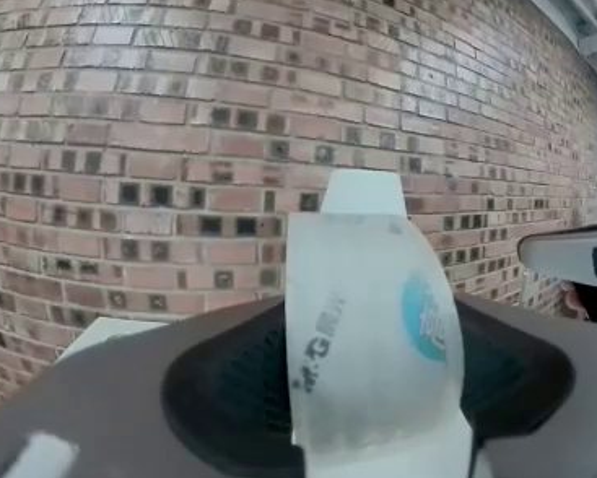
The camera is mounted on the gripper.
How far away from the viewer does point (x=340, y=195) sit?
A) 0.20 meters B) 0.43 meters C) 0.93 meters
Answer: B)
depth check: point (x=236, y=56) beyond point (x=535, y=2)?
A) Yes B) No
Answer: B)
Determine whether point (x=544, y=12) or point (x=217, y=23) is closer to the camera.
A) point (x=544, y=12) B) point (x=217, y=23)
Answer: B)
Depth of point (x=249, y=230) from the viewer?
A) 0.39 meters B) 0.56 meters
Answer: B)
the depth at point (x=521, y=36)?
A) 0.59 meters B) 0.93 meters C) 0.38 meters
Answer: A)
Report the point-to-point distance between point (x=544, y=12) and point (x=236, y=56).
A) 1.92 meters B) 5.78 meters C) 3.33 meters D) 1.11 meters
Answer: A)
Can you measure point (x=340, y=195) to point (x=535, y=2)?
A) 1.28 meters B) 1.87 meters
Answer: B)
